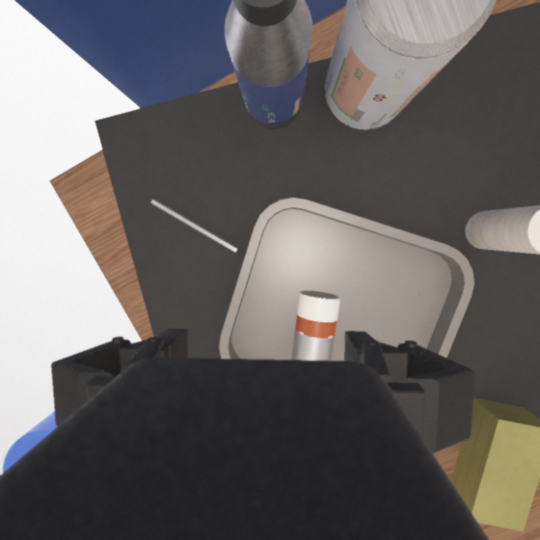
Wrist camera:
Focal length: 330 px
To grasp the battery at (315, 326), the jaws have to slide right.
Out of the cylinder at (506, 229) and the tray at (350, 269), the TCP is closer to the tray.
Measured sideways from the fingers, the position of the bottle at (270, 57) is 1 mm right.
The lateral move that lines the hand up with the block at (499, 464) is 181 mm right.
